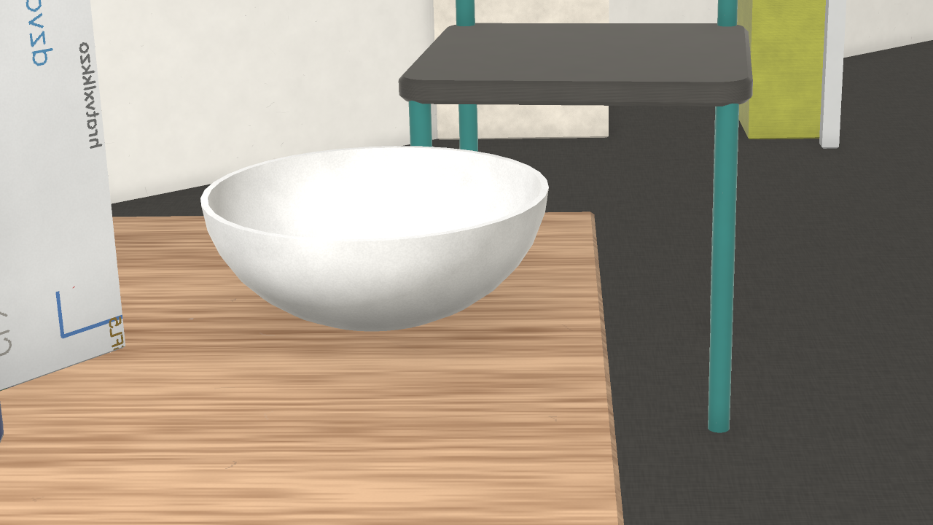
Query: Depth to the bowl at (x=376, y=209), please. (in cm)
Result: 73.0 cm
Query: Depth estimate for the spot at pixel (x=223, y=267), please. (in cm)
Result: 73.5 cm
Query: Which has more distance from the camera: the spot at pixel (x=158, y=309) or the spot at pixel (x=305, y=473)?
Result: the spot at pixel (x=158, y=309)
